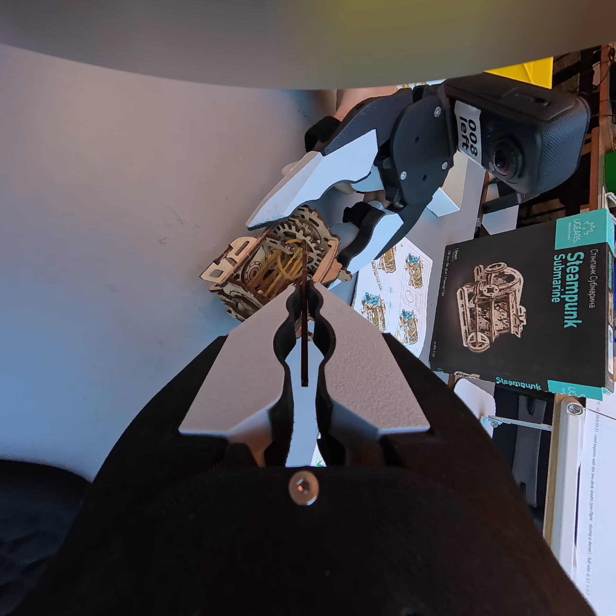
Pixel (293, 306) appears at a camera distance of 11.9 cm.
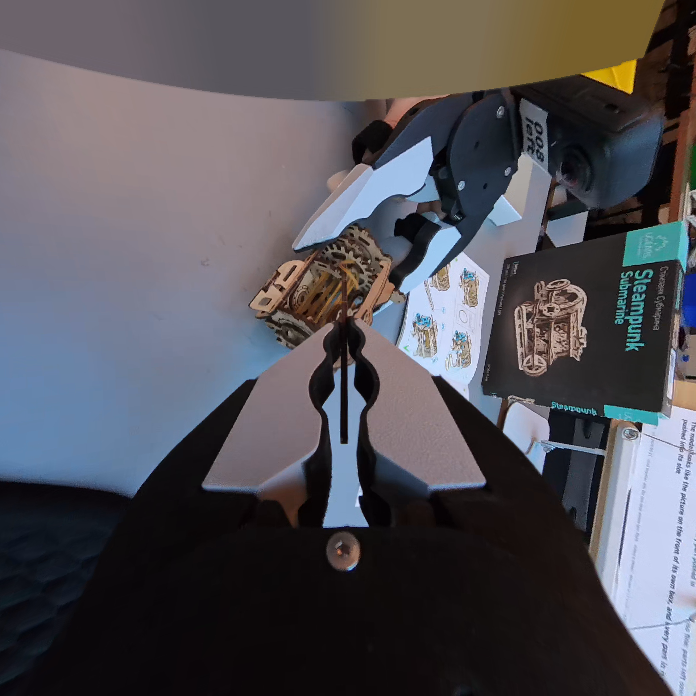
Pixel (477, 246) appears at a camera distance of 38.2 cm.
